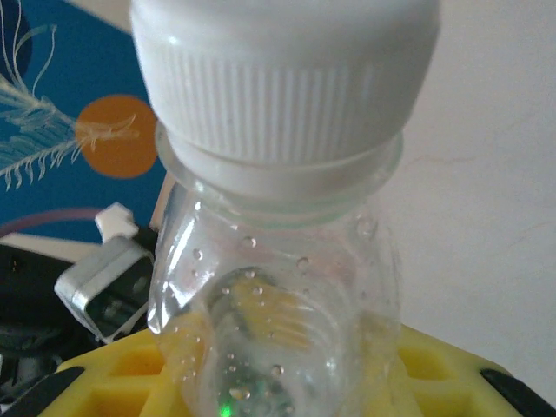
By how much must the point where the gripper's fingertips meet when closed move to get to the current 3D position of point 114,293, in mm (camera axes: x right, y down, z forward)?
(-86, 11, 83)

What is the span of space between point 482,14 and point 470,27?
18mm

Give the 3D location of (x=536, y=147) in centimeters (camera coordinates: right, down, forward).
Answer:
(27.8, -6.5, 36.1)

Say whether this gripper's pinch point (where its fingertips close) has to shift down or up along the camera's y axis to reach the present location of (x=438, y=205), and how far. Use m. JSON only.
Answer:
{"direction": "up", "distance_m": 0.037}

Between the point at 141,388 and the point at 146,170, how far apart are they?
0.703 m

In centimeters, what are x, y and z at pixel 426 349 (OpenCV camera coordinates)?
(3.2, 3.0, 7.1)

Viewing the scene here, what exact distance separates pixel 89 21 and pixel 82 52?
0.176 ft

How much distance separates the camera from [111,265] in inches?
6.77

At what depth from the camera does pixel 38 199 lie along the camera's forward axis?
0.607 meters

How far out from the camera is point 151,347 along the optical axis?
73 mm

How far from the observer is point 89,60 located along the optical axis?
1.957 ft

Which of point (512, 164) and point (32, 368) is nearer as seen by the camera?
point (32, 368)

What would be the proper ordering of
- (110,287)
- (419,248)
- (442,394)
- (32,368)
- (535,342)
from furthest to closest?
(419,248) > (535,342) > (32,368) > (110,287) > (442,394)

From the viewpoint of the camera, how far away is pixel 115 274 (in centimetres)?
17.2

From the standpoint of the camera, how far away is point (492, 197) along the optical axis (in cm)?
38.1

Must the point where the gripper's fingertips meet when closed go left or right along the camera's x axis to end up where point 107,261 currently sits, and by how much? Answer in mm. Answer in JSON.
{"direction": "left", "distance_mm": 87}

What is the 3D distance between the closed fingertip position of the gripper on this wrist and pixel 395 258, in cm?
39.1

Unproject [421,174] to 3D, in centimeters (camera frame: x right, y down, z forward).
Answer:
(19.2, -4.5, 44.9)

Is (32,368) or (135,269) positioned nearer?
(135,269)

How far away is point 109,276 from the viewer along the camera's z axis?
17.0 cm

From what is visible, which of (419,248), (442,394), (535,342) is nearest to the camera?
(442,394)

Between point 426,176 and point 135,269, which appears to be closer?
point 135,269

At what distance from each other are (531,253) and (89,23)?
725 mm

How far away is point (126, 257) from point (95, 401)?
0.126 metres

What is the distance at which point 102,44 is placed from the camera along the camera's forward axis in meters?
0.601

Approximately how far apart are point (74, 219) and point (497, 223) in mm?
691

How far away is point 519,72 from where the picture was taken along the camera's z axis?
0.388 meters
